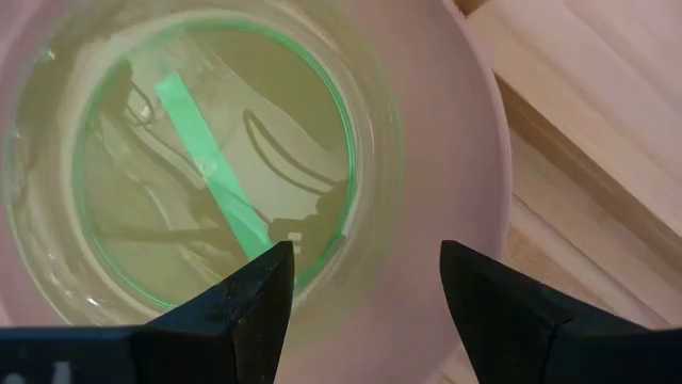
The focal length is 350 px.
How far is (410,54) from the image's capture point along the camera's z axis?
0.142m

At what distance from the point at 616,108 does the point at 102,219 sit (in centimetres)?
23.0

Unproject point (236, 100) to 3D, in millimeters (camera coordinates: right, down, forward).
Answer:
(-45, -41, 150)

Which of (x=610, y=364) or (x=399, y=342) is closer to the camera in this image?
(x=610, y=364)

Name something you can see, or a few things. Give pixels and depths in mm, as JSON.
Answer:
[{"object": "green plate", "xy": [203, 182], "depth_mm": 153}]

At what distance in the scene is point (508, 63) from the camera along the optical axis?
14.2 centimetres

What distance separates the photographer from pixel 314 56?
0.487 feet

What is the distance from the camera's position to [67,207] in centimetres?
15.3

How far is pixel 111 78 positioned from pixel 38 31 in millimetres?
32

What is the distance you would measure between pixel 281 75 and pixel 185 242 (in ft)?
0.283

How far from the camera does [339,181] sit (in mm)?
154

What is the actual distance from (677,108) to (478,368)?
150 millimetres

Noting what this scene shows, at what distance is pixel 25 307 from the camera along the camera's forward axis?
14.3cm

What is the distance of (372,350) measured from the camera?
14.8 centimetres

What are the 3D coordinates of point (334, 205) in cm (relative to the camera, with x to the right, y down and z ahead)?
(-0.2, 0.5, 15.4)

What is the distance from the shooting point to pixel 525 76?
143mm

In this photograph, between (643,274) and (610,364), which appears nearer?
(610,364)
